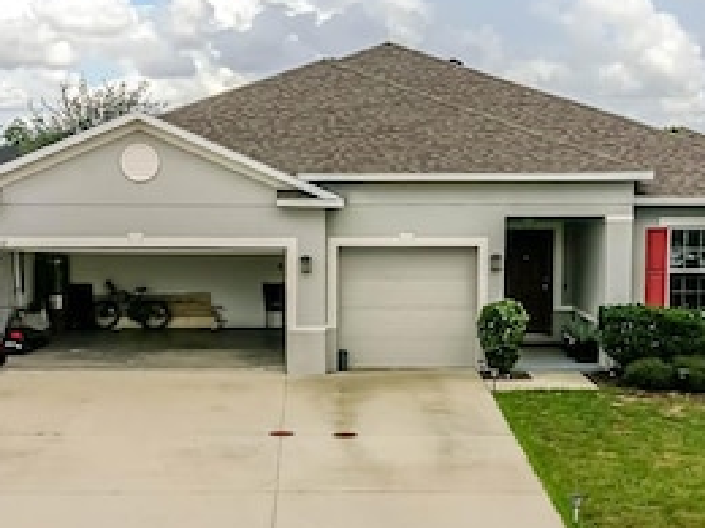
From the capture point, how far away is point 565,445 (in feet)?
46.9

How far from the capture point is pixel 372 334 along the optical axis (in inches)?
752

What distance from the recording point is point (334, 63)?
2433cm

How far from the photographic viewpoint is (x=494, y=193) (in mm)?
18856

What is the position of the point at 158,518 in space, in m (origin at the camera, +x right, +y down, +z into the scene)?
(-1.84, 2.42, 11.73)

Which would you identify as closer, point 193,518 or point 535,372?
point 193,518

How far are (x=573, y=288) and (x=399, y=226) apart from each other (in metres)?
4.01

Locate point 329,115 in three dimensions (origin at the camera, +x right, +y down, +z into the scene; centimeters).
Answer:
(-39, -257, 2151)

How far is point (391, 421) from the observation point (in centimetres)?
1549

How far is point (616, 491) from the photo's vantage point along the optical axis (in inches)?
495

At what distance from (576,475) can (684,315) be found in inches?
215

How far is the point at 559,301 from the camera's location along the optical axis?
21.4m

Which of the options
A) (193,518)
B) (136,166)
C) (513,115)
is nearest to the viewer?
(193,518)

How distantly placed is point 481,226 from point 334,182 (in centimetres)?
233

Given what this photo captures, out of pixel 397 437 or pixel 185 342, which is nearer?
pixel 397 437

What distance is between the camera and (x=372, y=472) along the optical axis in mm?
13235

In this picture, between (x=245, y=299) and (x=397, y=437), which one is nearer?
(x=397, y=437)

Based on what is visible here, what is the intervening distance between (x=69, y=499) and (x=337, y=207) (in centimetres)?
745

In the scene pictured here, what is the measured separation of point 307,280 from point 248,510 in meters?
6.91

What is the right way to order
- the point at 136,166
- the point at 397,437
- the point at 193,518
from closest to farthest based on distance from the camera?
the point at 193,518 → the point at 397,437 → the point at 136,166

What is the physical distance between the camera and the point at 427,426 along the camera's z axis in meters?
15.2

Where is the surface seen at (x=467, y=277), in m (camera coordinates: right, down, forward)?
(1.79, 0.21, 19.12)

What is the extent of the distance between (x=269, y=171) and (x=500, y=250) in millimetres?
3719
